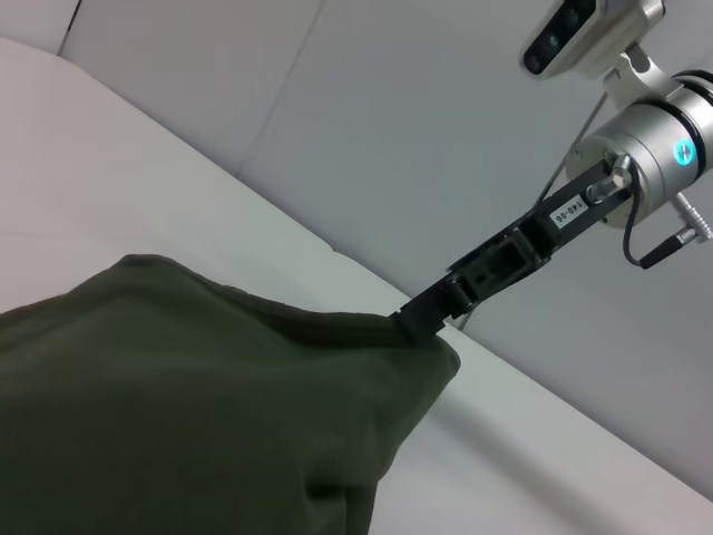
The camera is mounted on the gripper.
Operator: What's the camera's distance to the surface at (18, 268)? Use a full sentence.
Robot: Measured from the camera, the surface at (18, 268) is 41.1 cm away.
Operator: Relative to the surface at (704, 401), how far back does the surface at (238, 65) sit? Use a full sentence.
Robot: The additional distance from the camera to the surface at (238, 65), beyond the surface at (704, 401), is 22.6 cm.
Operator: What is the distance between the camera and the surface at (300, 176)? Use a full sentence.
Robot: The camera sees the surface at (300, 176) at a depth of 91.1 cm.
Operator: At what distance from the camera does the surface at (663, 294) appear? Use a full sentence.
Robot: The distance from the camera to the surface at (663, 294) comes out to 72.9 cm.
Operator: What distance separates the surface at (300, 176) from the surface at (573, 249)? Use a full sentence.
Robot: Between the surface at (300, 176) and the surface at (573, 249), the distance is 36.4 cm.
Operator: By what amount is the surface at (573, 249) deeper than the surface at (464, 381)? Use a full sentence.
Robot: Depth-wise, the surface at (573, 249) exceeds the surface at (464, 381) by 12.1 cm.
